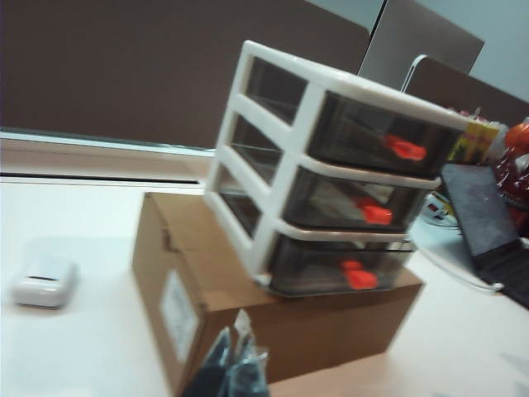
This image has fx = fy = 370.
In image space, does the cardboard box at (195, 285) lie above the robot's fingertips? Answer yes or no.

yes

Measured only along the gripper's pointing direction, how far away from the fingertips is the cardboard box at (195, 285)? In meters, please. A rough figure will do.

0.14

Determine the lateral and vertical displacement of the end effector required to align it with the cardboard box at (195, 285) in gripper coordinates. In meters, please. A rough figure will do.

0.05 to the left, 0.10 down

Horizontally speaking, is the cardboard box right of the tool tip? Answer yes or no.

no

